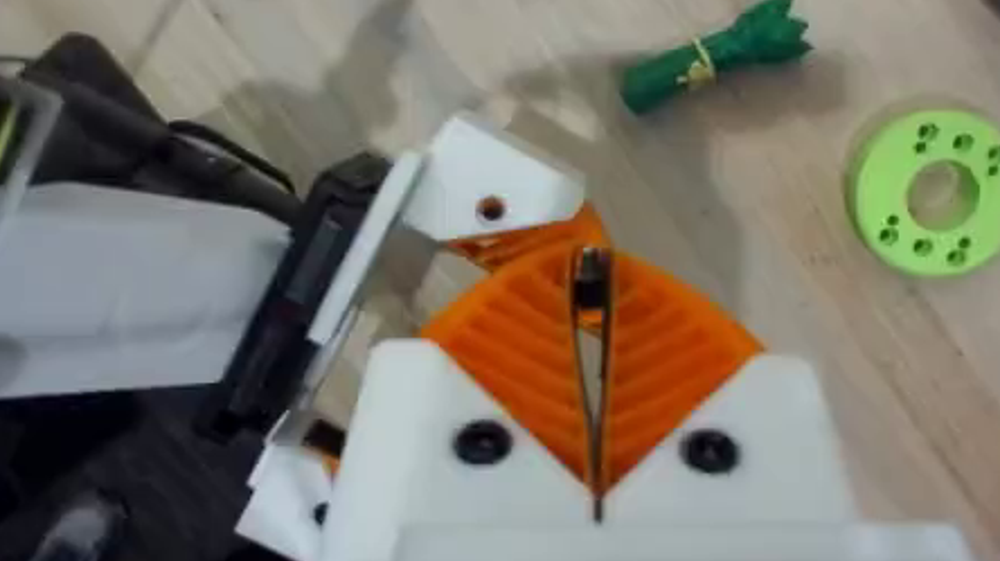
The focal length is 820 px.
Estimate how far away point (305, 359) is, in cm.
28.7
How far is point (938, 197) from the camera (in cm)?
44.8
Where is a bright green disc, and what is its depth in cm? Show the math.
Position in the image: (938, 230)
Edges: (935, 109), (935, 275)
Span in the image = 275 − 109 = 166 px
Actual span ≈ 8.8 cm
Depth = focal length × actual span / span in the image = 820 × 8.8 / 166 = 43.5 cm
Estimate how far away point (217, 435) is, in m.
0.276
